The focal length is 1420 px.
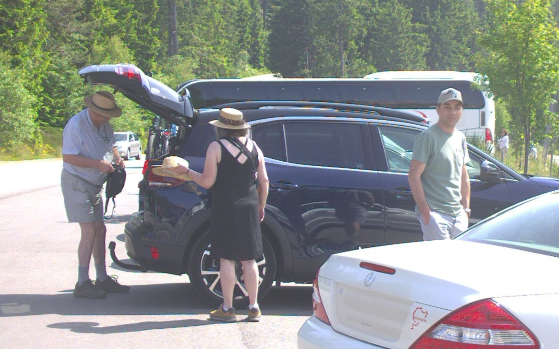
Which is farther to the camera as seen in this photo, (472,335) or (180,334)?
(180,334)

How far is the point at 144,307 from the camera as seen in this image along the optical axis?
38.1 ft

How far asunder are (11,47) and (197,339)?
71.5m

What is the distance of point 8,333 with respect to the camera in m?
10.1

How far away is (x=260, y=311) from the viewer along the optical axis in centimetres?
1070

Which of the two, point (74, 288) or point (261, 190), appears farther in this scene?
point (74, 288)

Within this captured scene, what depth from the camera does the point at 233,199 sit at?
34.7 ft

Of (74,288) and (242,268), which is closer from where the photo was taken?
(242,268)

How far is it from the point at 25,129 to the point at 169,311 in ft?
215

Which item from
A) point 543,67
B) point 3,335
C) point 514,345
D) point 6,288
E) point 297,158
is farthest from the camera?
point 543,67

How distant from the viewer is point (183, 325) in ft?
34.5

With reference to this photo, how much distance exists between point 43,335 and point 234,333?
136 cm

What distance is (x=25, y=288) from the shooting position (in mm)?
12607

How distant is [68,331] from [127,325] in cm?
66

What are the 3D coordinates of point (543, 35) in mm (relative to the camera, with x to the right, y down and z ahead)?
(4953, -2589, 26424)

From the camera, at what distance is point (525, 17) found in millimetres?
26927

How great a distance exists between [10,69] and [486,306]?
69.1 meters

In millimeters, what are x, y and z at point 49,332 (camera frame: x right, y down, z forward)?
(-1641, 1118, 10167)

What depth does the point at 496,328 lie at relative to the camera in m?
5.39

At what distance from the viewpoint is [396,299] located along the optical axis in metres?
5.76

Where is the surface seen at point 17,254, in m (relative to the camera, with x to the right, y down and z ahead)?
(-2.88, 0.87, 15.65)

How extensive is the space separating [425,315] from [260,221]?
16.4 ft

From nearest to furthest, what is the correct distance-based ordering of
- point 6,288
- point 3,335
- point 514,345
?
point 514,345
point 3,335
point 6,288
